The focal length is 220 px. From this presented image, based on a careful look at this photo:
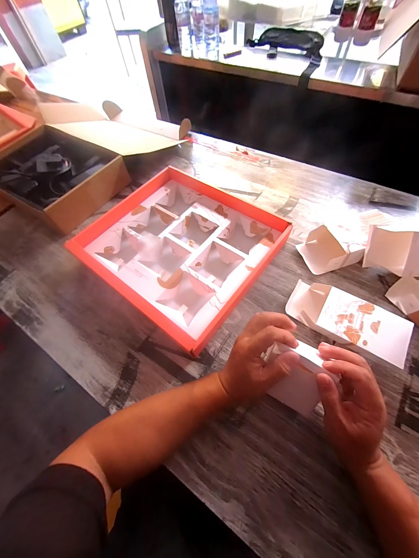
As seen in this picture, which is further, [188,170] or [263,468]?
[188,170]

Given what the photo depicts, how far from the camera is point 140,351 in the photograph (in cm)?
41.9

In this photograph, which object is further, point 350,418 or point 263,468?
point 263,468

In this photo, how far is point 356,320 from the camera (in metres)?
0.372

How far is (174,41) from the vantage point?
978 mm

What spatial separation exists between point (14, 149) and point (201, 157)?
1.908 feet

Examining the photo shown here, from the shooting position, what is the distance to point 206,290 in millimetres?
442

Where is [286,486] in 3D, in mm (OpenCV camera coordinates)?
(111, 298, 315)

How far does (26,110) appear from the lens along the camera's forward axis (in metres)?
1.050

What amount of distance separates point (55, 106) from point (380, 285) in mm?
1130

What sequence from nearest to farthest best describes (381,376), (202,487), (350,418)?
(350,418)
(202,487)
(381,376)

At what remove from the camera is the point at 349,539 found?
0.283 metres

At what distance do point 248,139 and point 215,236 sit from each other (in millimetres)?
1080

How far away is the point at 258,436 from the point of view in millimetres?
345

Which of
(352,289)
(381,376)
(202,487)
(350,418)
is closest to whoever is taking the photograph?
(350,418)

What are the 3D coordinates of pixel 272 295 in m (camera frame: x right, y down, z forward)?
(0.131, 0.034, 0.460)

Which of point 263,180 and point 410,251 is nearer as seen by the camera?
point 410,251

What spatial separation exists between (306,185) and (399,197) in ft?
0.774

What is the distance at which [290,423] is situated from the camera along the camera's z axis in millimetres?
351

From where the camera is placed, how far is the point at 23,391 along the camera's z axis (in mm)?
1108

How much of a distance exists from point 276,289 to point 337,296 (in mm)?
114

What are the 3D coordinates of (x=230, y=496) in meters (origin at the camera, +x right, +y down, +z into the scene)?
(0.030, 0.311, 0.314)

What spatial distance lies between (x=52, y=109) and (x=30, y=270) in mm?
615
